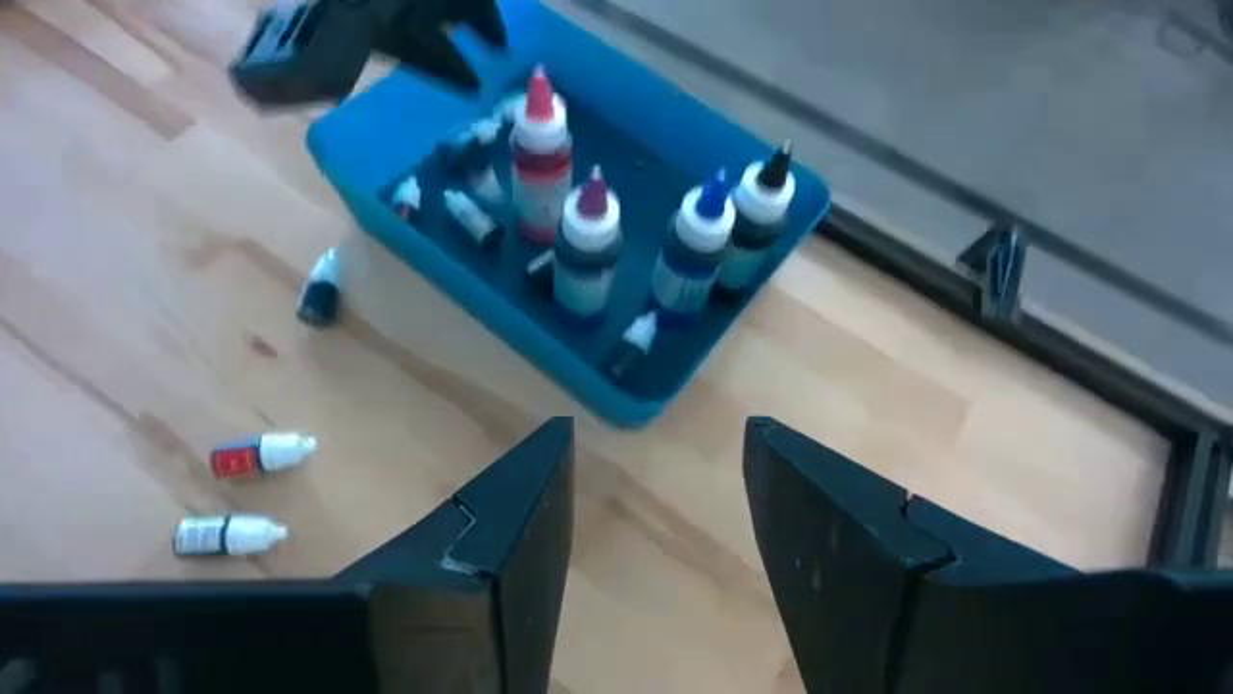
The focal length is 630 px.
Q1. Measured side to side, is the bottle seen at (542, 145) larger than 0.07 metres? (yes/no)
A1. No.

